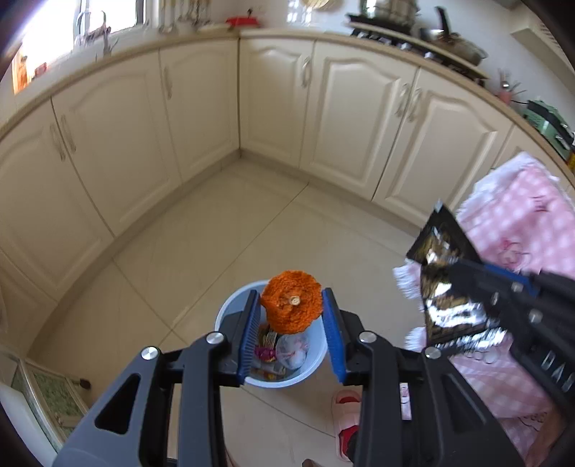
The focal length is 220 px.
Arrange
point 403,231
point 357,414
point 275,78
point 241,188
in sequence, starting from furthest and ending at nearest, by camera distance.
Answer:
point 241,188, point 403,231, point 275,78, point 357,414

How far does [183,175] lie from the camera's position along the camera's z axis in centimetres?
95.8

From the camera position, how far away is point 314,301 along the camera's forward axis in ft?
0.39

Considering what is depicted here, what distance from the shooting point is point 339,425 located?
459 millimetres

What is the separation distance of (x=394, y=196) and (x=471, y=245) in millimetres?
914

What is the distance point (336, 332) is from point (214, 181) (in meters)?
1.20

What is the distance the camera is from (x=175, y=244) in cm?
86.1

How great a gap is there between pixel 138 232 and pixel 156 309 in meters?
0.41

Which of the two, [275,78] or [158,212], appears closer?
[275,78]

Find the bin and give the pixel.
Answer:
[230,308]

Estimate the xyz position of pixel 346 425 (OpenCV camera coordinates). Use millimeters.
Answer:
(161, 520, 443)

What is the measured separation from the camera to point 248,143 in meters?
1.18

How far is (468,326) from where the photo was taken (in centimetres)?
8.5

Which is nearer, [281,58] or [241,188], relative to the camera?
[281,58]

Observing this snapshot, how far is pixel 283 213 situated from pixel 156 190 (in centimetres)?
60.8

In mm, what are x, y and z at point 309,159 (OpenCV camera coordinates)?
(101, -399, 1042)

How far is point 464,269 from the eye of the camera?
0.10 metres

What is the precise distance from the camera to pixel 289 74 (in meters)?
0.76
